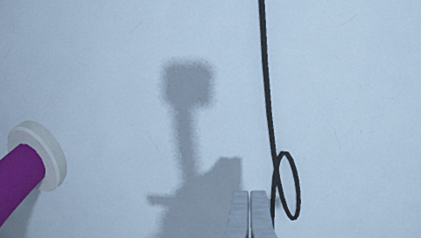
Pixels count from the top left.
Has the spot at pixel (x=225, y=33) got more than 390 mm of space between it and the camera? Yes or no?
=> No
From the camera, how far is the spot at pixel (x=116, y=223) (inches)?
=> 12.4 in
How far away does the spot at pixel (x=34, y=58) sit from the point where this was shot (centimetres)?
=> 24.1 cm
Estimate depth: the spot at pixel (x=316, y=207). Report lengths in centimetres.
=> 26.1 cm
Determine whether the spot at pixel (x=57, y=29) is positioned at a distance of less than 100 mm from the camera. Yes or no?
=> No
